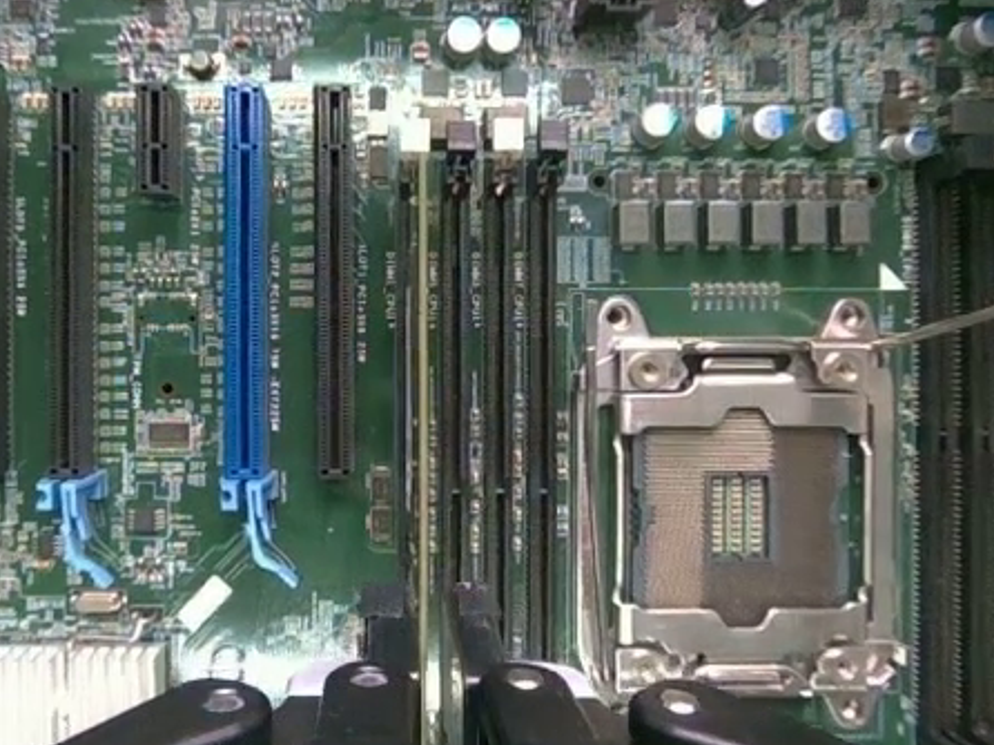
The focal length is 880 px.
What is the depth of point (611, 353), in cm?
20.8
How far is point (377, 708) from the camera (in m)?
0.099
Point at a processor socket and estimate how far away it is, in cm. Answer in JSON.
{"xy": [738, 531], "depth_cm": 20.8}
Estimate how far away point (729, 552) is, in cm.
20.7
